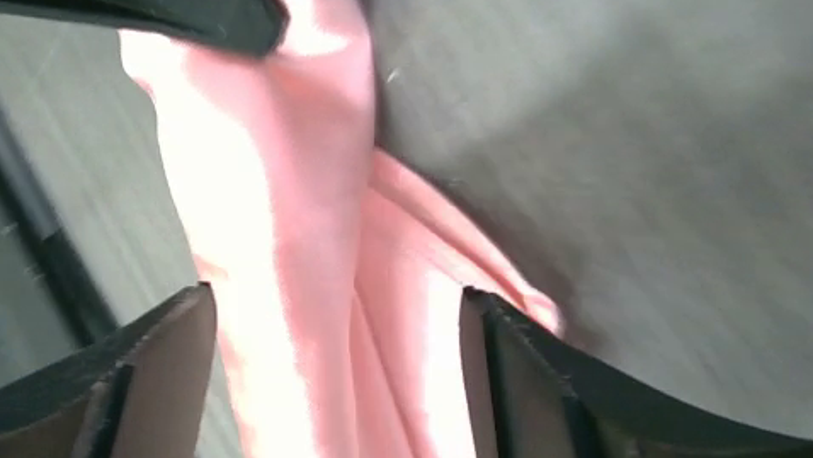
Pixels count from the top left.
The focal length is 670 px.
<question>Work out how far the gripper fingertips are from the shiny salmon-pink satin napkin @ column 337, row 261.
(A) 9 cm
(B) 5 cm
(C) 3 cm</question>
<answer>C</answer>
